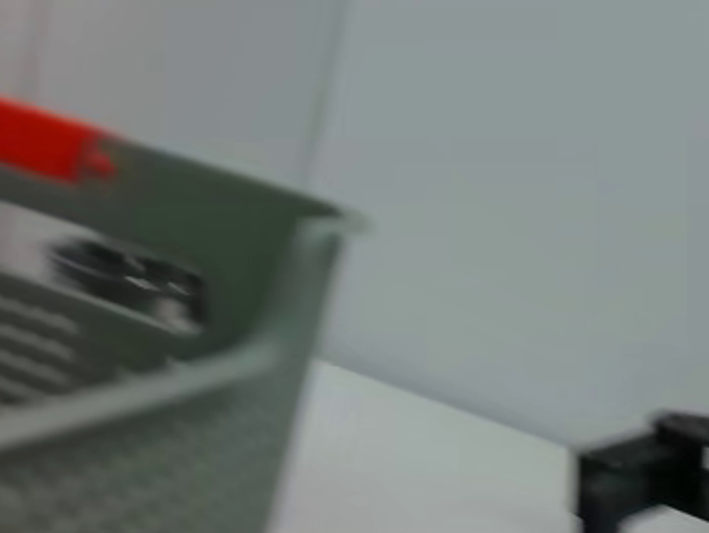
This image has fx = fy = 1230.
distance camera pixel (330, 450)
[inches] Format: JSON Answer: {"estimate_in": 31.0}
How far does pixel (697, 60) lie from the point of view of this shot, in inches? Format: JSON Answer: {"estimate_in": 35.6}
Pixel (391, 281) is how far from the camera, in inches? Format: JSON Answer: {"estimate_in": 39.7}
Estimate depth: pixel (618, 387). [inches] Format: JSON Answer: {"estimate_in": 37.0}
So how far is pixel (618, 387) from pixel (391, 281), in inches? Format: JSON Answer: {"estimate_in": 8.0}
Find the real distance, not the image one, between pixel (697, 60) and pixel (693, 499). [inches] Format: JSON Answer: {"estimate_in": 20.7}
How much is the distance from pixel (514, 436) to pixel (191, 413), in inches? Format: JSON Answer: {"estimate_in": 24.7}
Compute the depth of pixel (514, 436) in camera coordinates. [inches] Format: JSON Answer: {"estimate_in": 36.4}
